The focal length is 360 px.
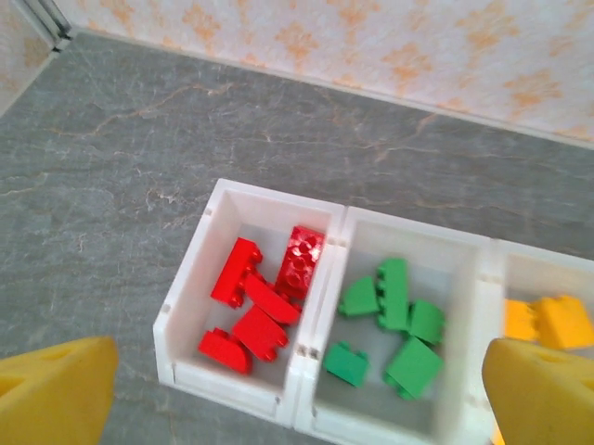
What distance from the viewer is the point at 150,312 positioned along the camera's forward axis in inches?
14.44

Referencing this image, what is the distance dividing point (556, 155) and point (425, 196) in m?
0.161

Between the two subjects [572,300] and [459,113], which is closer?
[572,300]

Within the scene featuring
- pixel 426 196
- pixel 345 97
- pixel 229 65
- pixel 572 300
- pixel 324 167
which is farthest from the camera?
pixel 229 65

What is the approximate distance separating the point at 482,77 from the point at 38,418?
18.74 inches

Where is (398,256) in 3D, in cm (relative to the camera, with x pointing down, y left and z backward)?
(3.4, -9.1, -33.8)

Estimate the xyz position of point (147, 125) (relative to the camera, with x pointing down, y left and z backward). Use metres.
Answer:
(-0.123, 0.202, -0.474)

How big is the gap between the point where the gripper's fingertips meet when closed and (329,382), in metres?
0.257

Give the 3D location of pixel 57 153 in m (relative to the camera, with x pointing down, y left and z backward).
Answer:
(-0.086, 0.315, -0.465)

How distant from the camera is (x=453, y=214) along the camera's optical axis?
1.272 feet

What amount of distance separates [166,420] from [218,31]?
1.554 feet

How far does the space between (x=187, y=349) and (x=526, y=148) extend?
0.424 metres

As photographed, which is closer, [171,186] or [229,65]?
[171,186]

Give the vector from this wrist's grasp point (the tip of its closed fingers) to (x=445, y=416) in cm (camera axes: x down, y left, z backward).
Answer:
(11.0, -10.6, -17.2)

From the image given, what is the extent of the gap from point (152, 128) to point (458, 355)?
0.431 metres

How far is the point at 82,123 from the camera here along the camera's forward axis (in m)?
0.484

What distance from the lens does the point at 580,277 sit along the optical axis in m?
0.284

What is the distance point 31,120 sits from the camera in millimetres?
493

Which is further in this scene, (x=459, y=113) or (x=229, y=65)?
(x=229, y=65)

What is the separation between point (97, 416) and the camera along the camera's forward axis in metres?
0.085

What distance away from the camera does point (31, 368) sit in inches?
2.85

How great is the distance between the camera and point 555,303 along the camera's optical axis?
0.308m

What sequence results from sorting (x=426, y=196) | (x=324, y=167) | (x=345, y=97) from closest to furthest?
(x=426, y=196), (x=324, y=167), (x=345, y=97)

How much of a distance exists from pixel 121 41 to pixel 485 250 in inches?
22.96

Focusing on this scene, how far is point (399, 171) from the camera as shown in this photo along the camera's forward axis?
415 mm

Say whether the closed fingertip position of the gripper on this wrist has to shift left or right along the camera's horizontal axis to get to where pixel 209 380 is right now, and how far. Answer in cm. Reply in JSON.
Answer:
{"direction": "left", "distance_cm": 7.5}

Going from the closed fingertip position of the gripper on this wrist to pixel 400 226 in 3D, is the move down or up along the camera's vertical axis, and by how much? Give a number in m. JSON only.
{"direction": "up", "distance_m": 0.029}
